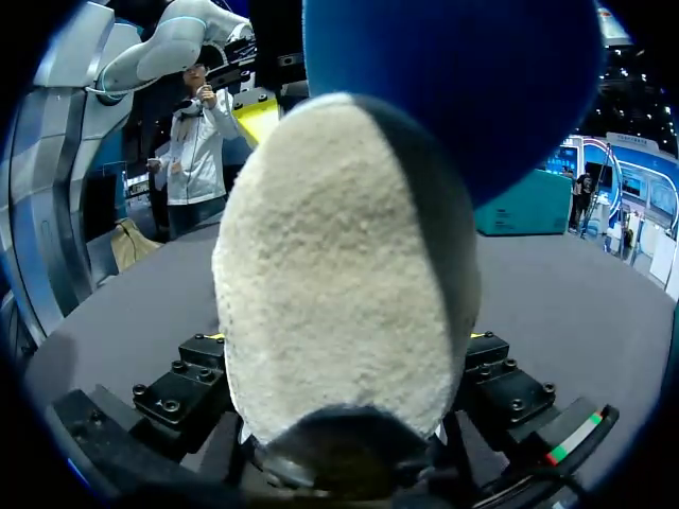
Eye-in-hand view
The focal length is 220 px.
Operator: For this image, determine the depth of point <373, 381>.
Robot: ~0.045 m.
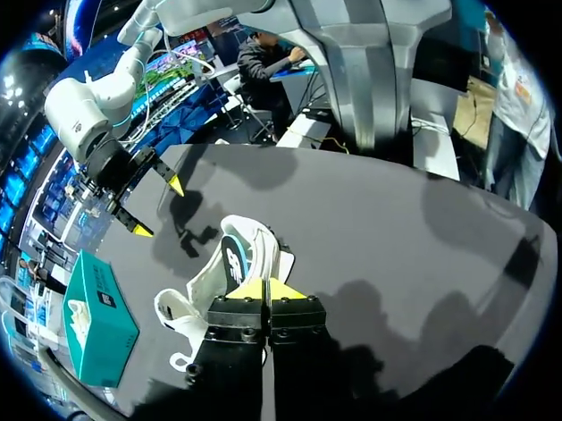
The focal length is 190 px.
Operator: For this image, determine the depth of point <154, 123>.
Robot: ~1.818 m.
